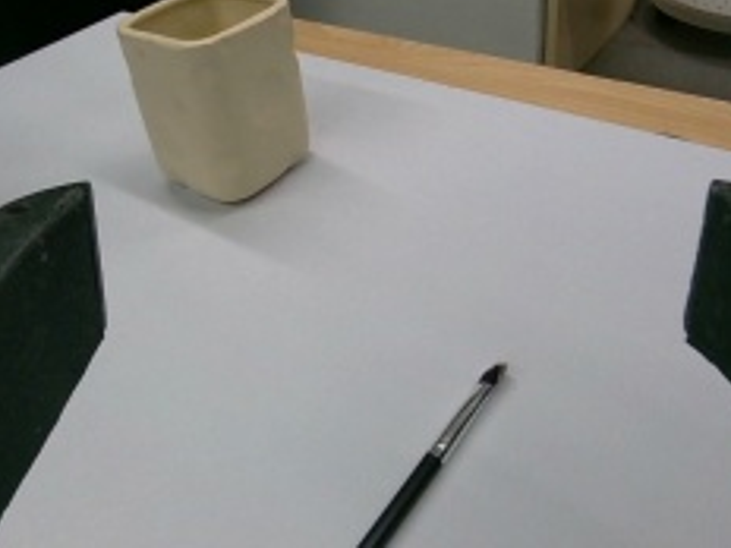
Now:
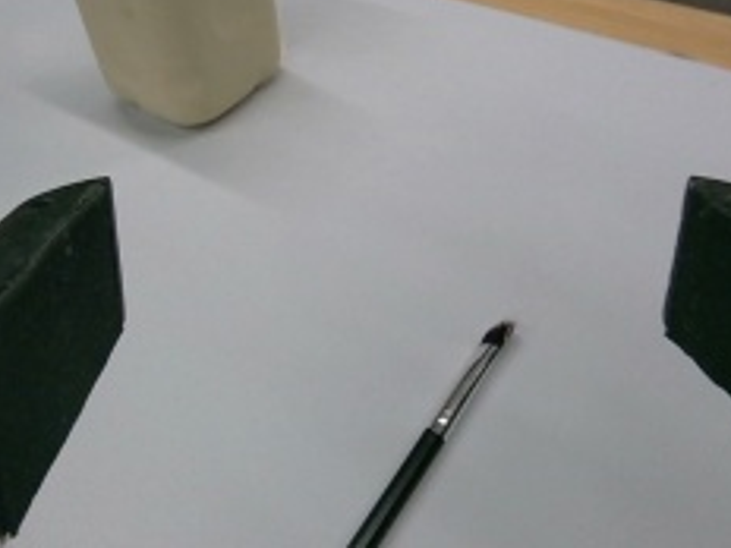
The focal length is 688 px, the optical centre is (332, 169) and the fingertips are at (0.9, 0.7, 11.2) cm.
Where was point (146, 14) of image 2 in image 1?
[194, 107]
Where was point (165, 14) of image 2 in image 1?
[210, 106]
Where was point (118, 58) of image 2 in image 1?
[169, 145]
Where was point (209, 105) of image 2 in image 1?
[247, 184]
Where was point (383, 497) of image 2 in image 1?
[382, 515]
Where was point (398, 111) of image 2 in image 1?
[412, 187]
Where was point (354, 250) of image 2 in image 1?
[369, 305]
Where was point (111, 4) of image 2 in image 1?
[166, 99]
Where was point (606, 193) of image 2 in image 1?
[600, 254]
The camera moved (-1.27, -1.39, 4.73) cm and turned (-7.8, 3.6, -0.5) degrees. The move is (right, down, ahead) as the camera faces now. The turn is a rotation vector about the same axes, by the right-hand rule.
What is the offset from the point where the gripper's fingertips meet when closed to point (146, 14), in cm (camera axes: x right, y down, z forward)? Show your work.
Same point in image 1: (194, 107)
Lens distortion: small
Without the rotation = (194, 107) rotated by (7.8, -3.6, 0.5) degrees = (146, 8)
Parallax in y = 8 - 14 = -6 px, too small to triangulate
Depth: about 30.6 cm
Right of the camera = (x - centre x) * depth / focal length = (146 - 332) * 30.6 / 688 = -8.3 cm
Down from the camera = (y - centre y) * depth / focal length = (14 - 169) * 30.6 / 688 = -6.9 cm
Offset = (right, down, depth) - fingertips = (-8.3, -6.9, 30.6) - (0.9, 0.7, 11.2) = (-9.2, -7.6, 19.4) cm
Would closing now pinch that exact spot? no
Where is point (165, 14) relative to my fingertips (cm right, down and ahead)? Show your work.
Same point in image 1: (210, 106)
Lens distortion: small
Without the rotation = (210, 106) rotated by (7.8, -3.6, 0.5) degrees = (163, 7)
Parallax in y = 7 - 14 = -7 px, too small to triangulate
Depth: about 30.6 cm
Right of the camera = (x - centre x) * depth / focal length = (165 - 332) * 30.6 / 688 = -7.4 cm
Down from the camera = (y - centre y) * depth / focal length = (14 - 169) * 30.6 / 688 = -6.9 cm
Offset = (right, down, depth) - fingertips = (-7.4, -6.9, 30.6) - (0.9, 0.7, 11.2) = (-8.3, -7.6, 19.4) cm
Would closing now pinch that exact spot? no
